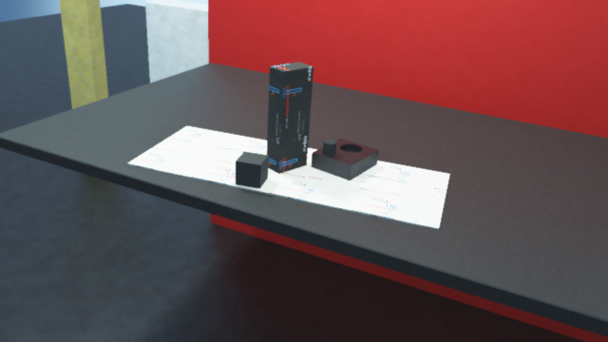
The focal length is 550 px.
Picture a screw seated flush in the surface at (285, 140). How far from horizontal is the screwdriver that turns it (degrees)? 0
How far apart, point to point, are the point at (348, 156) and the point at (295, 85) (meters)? 0.185
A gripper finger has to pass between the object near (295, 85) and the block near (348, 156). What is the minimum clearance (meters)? 0.010
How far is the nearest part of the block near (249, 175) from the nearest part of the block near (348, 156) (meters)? 0.106
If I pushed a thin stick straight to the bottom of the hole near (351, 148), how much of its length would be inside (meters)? 0.014
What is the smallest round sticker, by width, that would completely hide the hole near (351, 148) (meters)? 0.047
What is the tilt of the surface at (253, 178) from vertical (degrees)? 0
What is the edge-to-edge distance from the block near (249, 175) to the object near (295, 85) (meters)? 0.029
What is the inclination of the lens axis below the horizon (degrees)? 25
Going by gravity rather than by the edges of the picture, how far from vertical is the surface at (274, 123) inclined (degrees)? 0
